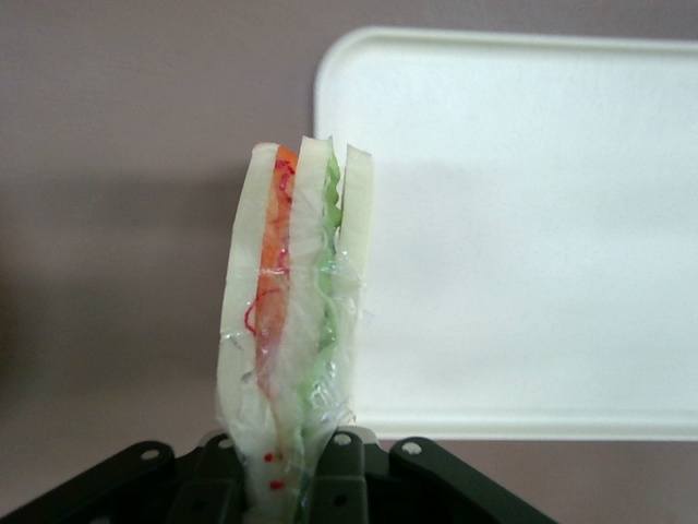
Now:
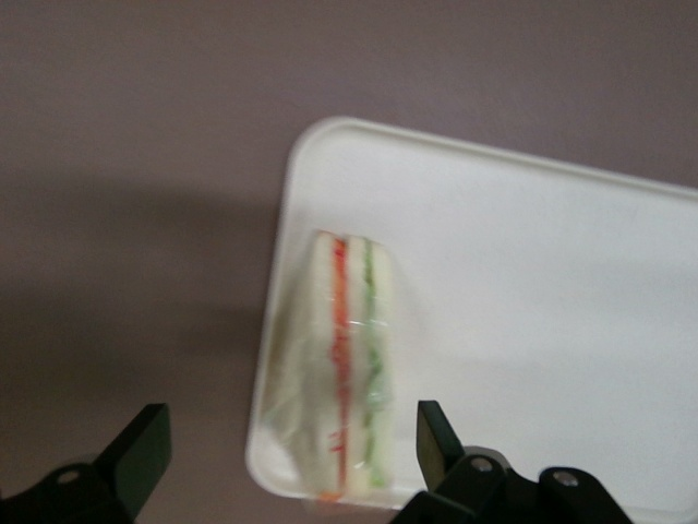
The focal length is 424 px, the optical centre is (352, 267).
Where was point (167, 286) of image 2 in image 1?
[209, 242]
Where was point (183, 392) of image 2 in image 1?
hidden
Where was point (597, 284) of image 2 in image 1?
[664, 175]
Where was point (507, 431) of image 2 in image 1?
[576, 346]
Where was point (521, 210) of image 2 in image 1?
[572, 104]
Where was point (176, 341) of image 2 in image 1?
hidden
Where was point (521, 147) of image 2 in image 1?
[567, 31]
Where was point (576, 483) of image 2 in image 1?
on the gripper
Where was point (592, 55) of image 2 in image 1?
out of view
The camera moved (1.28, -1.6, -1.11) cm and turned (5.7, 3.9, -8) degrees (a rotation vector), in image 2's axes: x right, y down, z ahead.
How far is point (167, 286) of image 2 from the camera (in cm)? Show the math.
Same point in image 1: (209, 242)
Lens distortion: small
Corrected for the turn = (209, 242) rotated by (-5.7, -3.9, 8) degrees = (179, 262)
Parallax in y = 262 - 286 = -24 px
Pixels from centre = 262 - 267 = -5 px
Depth = (focal length * move down - pixels from centre * move ahead) / parallax = (424 * (-1.6) - (-5) * (-1.11)) / (-24) = (-678.4 - 5.55) / (-24) = -683.95 / (-24) = 28.5 cm
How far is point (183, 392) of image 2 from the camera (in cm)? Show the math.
Same point in image 1: hidden, so can't triangulate
Depth by eye ≈ 29.7 cm
